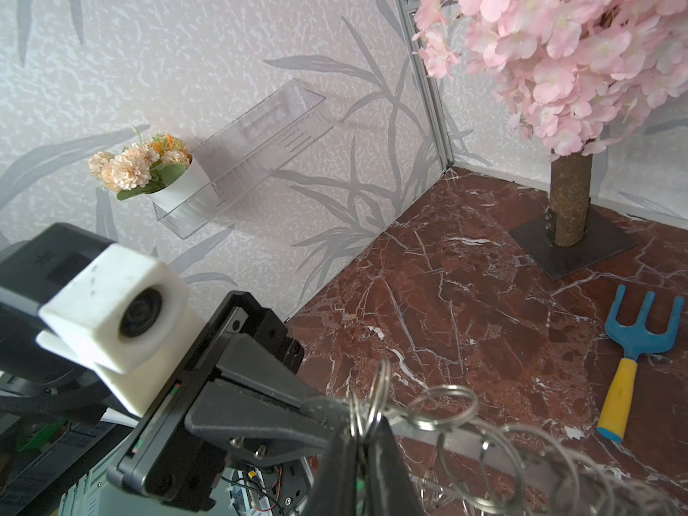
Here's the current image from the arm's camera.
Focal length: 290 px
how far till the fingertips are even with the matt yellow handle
0.201 m
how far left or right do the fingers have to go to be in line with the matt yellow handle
right by 0.332 m
